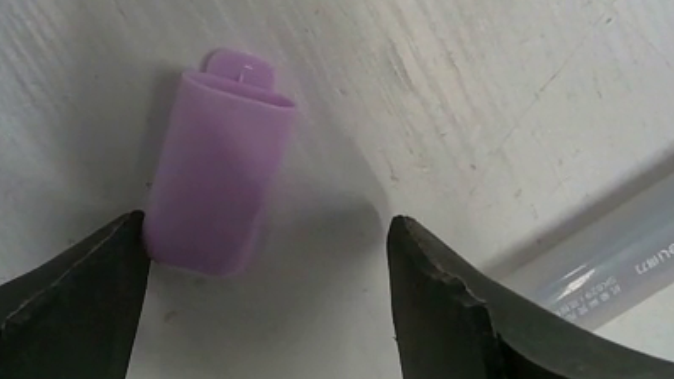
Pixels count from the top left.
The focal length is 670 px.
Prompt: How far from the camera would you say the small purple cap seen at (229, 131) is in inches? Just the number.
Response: 5.4

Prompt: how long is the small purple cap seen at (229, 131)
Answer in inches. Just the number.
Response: 1.9

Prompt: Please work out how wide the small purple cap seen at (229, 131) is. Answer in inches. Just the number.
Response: 1.0

